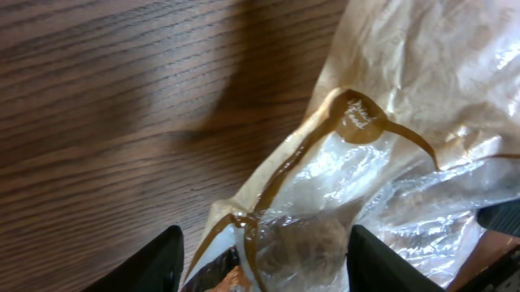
[INFO] the packet forward offset from fingertips along the approach axis: 21cm
[INFO] sideways move to the packet: 21cm to the right
